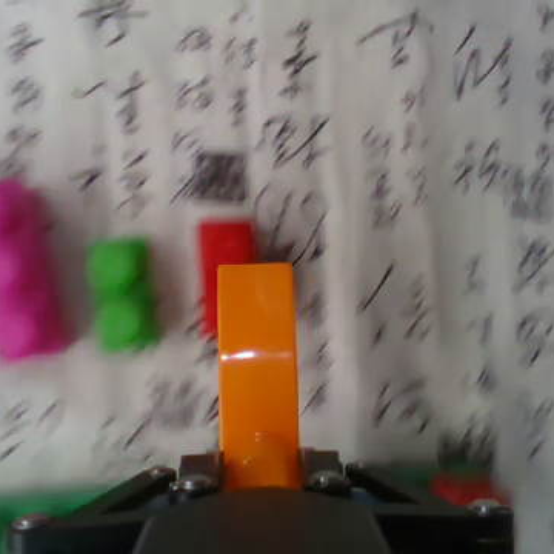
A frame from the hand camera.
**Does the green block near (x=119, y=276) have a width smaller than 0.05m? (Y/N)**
Y

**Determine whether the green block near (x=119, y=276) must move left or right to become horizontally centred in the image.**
right

